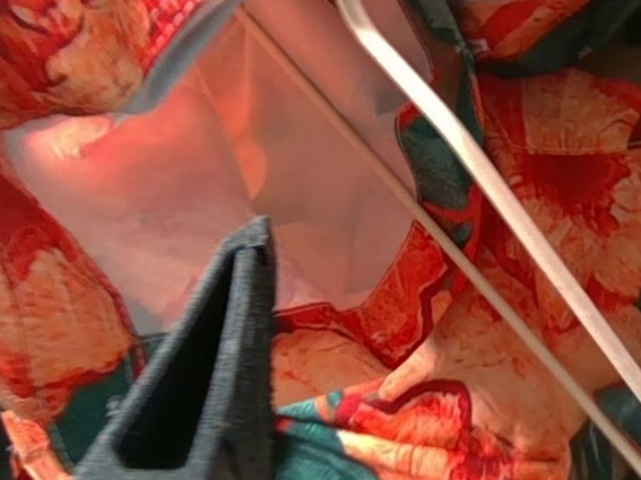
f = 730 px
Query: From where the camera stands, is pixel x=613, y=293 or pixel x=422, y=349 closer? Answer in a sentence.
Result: Pixel x=613, y=293 sits closer.
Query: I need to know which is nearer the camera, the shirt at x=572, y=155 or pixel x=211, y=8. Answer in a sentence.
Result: The nearer one is pixel x=211, y=8.
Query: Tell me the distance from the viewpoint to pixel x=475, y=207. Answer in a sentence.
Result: That's 231 mm.
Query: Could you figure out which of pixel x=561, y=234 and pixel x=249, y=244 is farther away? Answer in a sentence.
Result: My answer is pixel x=561, y=234.
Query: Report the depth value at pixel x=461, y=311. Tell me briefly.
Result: 243 mm or so.
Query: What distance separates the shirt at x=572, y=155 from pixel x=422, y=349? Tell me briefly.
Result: Just about 84 mm.
